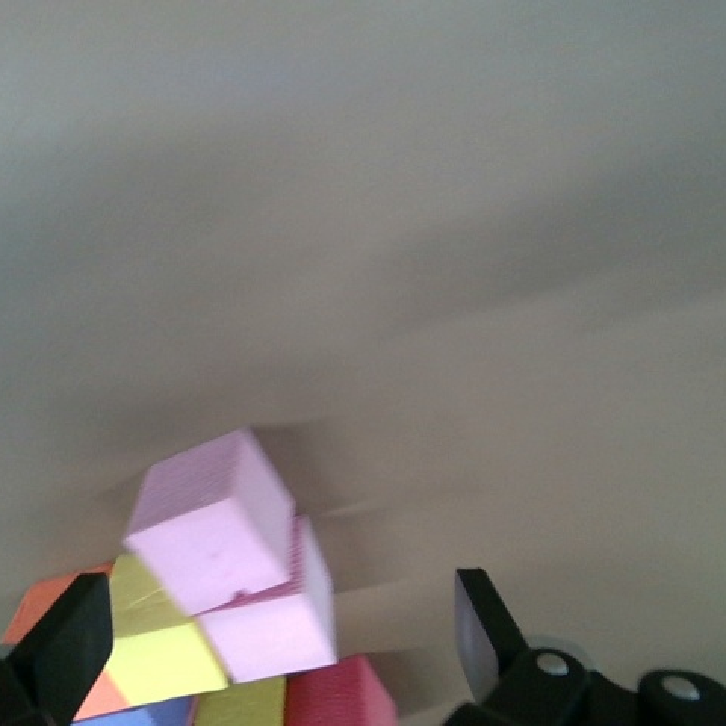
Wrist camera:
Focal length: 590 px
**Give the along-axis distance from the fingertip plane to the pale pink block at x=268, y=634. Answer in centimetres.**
13.7 centimetres

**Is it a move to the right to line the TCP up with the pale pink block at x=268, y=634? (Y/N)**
N

